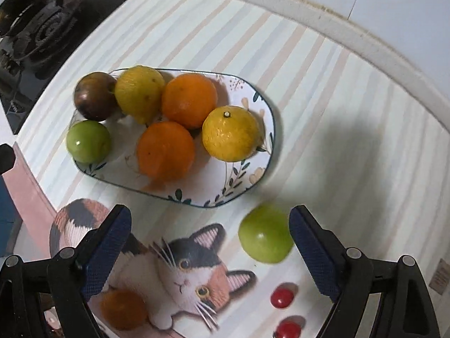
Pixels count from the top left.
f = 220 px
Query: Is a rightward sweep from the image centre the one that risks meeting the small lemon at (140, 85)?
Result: no
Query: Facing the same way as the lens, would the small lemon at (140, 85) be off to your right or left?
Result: left
